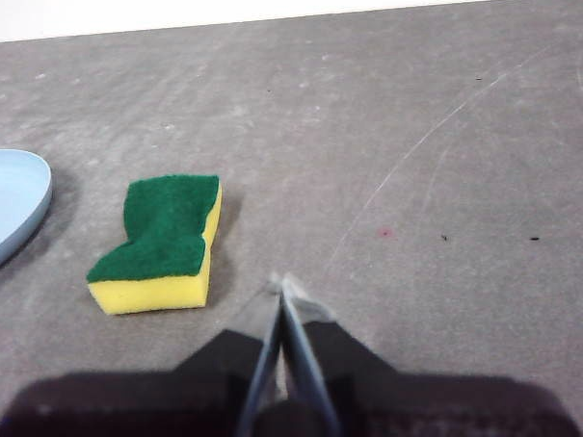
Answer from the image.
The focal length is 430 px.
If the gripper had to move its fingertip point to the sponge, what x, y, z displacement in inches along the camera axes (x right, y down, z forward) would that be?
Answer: -2.7, 0.4, 4.4
